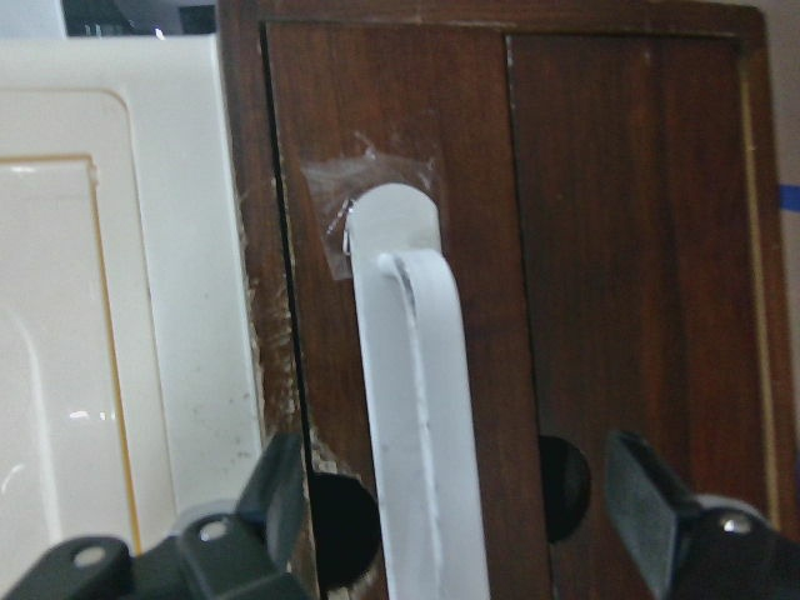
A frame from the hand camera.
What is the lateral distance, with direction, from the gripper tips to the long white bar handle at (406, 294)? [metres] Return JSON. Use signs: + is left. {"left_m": 0.013}
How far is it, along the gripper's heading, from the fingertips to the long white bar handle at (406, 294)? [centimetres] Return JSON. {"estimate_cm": 1.5}
